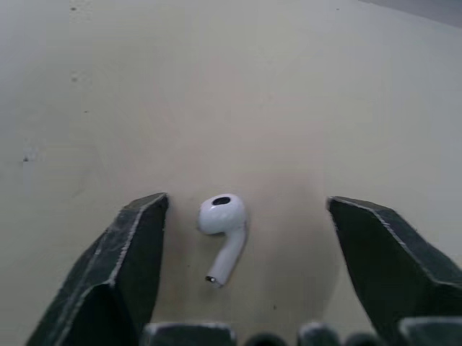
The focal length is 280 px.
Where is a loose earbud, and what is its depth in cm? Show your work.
Position in the image: (227, 215)
Edges: (223, 194), (223, 285)
Span in pixels = 285 - 194 = 91 px
Physical span: about 3.5 cm
Depth = focal length * physical span / span in pixels = 280 * 3.5 / 91 = 10.8 cm
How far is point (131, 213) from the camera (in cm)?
7.5
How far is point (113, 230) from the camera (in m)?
0.069
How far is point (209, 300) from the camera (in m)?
0.104
